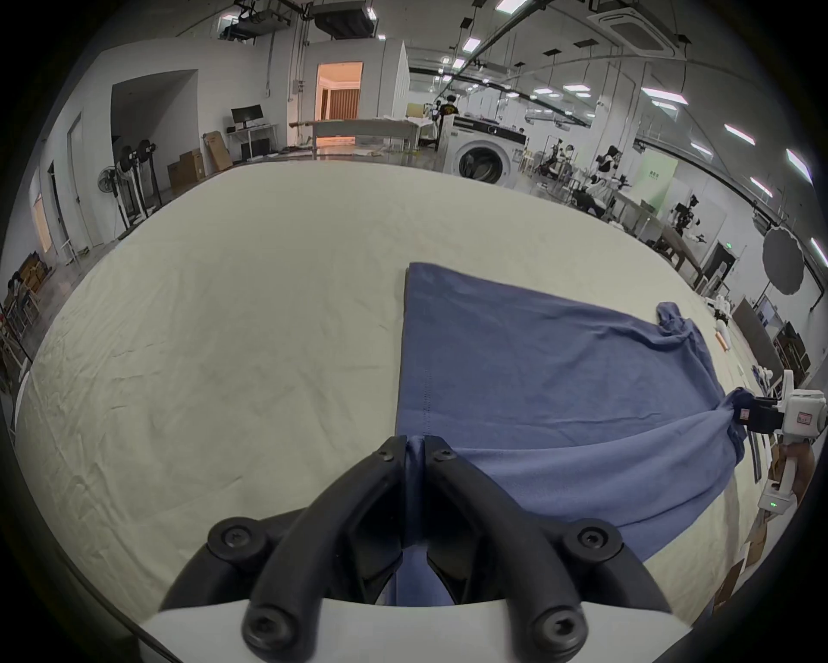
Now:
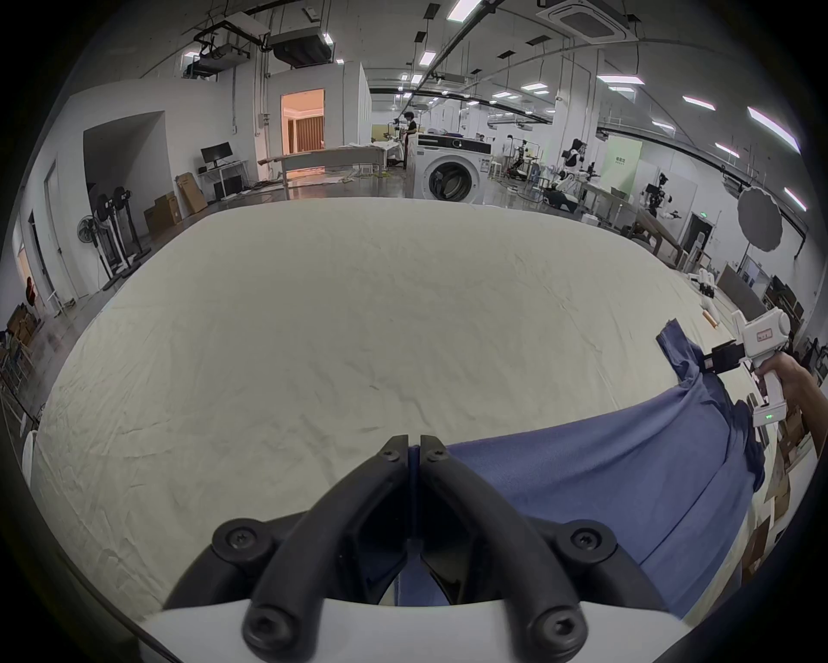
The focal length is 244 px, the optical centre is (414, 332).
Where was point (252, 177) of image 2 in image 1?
[281, 141]
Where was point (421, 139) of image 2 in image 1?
[456, 120]
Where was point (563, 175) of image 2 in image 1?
[595, 179]
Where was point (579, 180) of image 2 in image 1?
[610, 187]
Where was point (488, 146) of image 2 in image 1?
[523, 138]
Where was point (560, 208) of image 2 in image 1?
[587, 211]
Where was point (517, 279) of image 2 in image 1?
[539, 257]
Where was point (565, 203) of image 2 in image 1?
[593, 208]
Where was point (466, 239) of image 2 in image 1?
[492, 214]
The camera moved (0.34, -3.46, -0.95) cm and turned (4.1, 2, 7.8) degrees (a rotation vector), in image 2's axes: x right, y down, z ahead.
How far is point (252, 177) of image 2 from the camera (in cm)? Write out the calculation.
Match in image 1: (281, 141)
Lens distortion: too large to triangulate
Depth by eye ≈ 422.2 cm
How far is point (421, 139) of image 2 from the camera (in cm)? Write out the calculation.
Match in image 1: (456, 120)
Lens distortion: too large to triangulate
Depth by eye ≈ 142.0 cm
